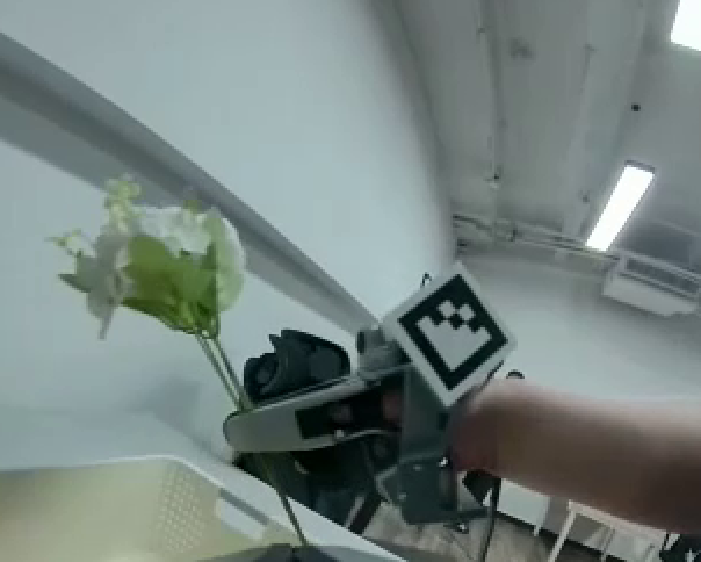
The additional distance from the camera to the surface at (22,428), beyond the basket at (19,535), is 0.29 meters.
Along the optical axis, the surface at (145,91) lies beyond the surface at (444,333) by 0.59 meters.
